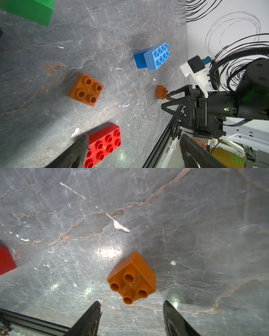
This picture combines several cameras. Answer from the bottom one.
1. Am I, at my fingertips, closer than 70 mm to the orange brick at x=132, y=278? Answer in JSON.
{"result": true}
